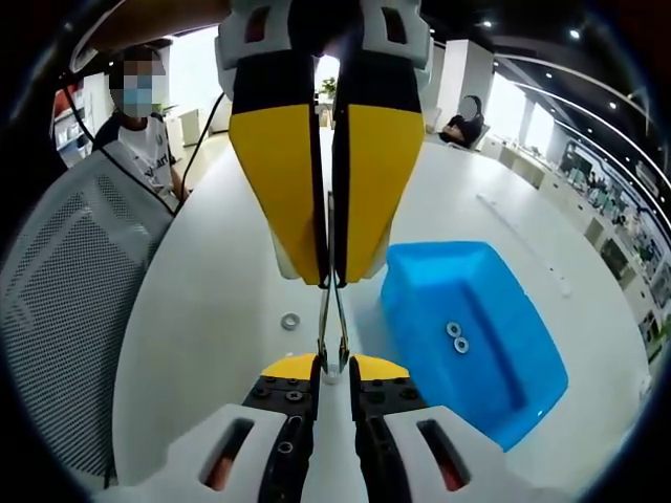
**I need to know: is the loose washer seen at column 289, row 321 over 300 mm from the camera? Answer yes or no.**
no

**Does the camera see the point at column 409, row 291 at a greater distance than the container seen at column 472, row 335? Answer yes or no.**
no

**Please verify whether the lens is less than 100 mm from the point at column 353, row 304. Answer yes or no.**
no

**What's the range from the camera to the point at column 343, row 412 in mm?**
122 mm.

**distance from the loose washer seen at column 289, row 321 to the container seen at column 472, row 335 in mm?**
~163 mm

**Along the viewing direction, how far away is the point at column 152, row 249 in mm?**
Depth: 214 mm.

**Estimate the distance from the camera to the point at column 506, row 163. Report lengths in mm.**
The camera is 2127 mm from the point at column 506, row 163.

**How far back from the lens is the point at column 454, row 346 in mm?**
Depth: 158 mm.

